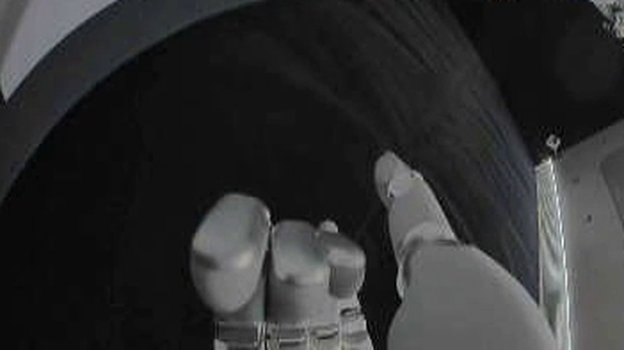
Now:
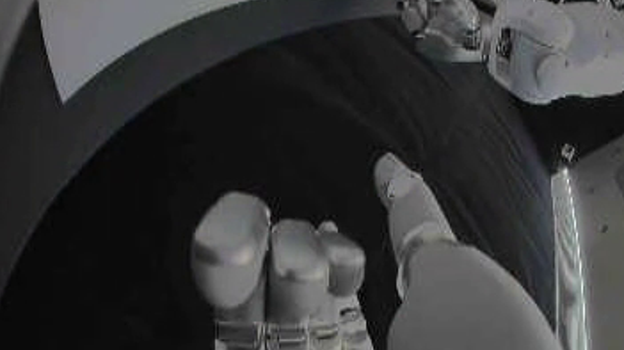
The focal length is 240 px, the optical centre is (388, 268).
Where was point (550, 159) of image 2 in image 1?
[535, 148]
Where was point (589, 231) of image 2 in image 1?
[573, 222]
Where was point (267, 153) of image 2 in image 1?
[236, 138]
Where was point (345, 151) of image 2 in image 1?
[319, 136]
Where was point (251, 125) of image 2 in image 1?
[220, 109]
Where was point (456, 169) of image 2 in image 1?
[437, 156]
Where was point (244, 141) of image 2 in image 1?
[212, 126]
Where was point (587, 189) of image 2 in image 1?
[572, 179]
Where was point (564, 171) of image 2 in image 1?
[549, 161]
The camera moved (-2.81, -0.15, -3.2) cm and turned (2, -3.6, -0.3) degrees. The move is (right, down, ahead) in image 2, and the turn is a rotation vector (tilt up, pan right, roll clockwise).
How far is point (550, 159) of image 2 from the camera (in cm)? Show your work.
Same point in image 1: (535, 148)
Lens distortion: too large to triangulate
Estimated depth ≈ 239.1 cm
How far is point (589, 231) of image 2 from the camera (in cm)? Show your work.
Same point in image 1: (573, 222)
Lens distortion: too large to triangulate
Estimated depth ≈ 169.0 cm
